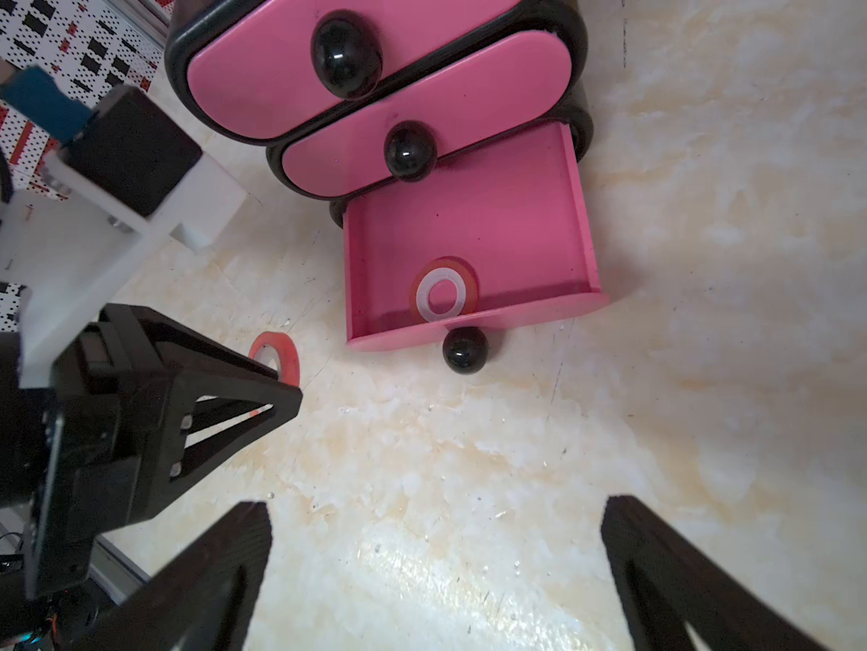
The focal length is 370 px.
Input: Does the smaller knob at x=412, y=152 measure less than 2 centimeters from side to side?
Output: No
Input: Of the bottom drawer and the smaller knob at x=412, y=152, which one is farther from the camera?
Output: bottom drawer
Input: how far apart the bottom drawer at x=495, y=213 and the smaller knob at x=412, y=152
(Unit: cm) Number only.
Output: 9.2
